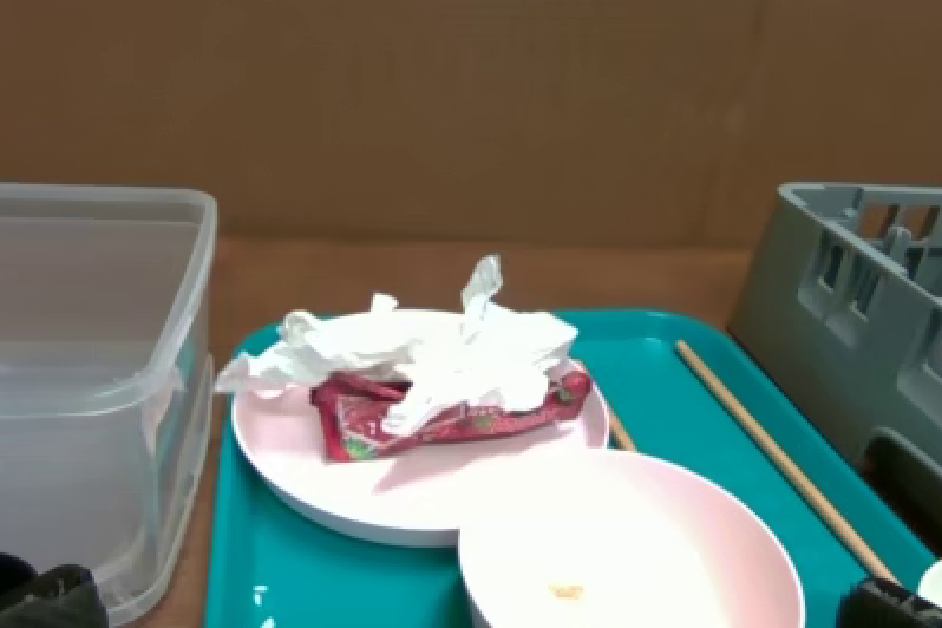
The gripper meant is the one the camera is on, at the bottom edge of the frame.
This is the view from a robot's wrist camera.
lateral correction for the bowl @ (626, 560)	Right
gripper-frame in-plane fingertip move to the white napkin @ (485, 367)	0.5 cm to the right, then 10.5 cm down
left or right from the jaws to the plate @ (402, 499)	Left
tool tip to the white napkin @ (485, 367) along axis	25.8 cm
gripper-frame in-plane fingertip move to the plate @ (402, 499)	3.2 cm to the left, then 14.8 cm down
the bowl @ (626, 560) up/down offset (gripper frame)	15.2 cm down
